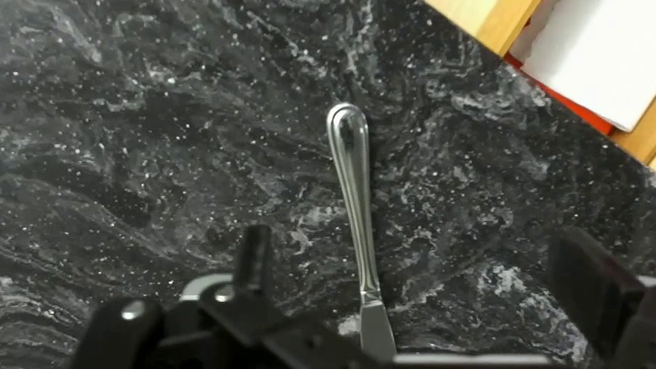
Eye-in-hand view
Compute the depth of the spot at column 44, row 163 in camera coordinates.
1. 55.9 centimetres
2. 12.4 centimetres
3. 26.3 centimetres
3. 26.3 centimetres
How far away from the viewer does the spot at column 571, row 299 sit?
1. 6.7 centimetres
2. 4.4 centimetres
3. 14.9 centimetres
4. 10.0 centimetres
3. 14.9 centimetres
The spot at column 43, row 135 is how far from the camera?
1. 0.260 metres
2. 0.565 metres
1. 0.260 metres
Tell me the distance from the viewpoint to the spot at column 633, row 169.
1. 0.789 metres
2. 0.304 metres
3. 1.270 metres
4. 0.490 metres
2. 0.304 metres
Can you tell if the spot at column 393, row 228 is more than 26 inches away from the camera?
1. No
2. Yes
1. No
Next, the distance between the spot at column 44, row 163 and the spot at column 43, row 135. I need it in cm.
1.5 centimetres.
